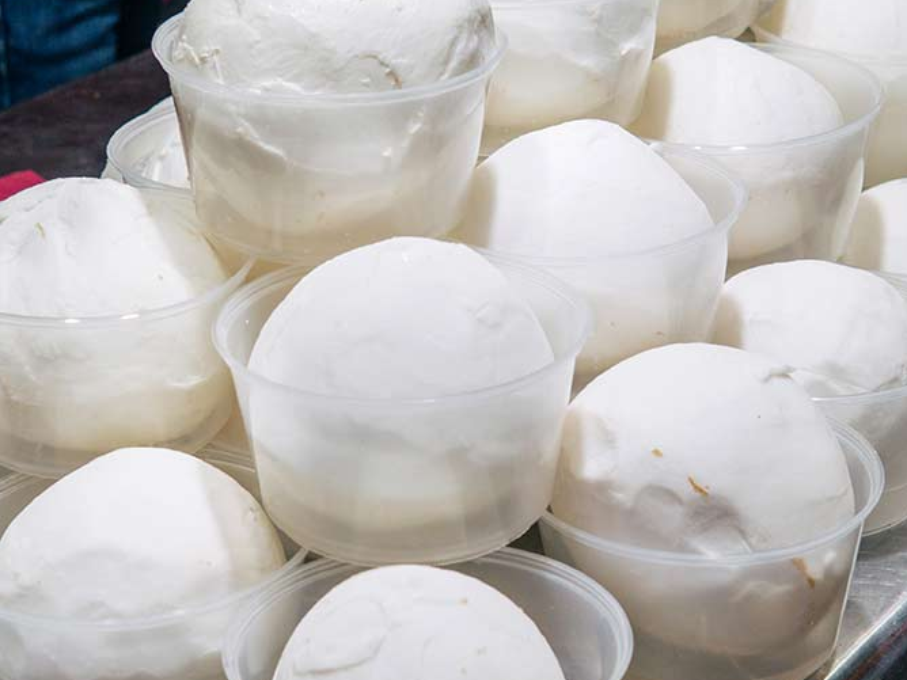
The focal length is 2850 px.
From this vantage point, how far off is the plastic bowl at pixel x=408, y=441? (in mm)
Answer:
Its depth is about 1151 mm.
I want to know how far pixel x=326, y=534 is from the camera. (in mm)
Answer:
It's about 1180 mm away.
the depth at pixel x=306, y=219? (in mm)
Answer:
1222 mm from the camera.
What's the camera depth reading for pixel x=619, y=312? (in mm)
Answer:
Pixel x=619, y=312 sits about 1261 mm away.
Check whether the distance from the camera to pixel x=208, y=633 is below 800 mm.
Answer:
No.
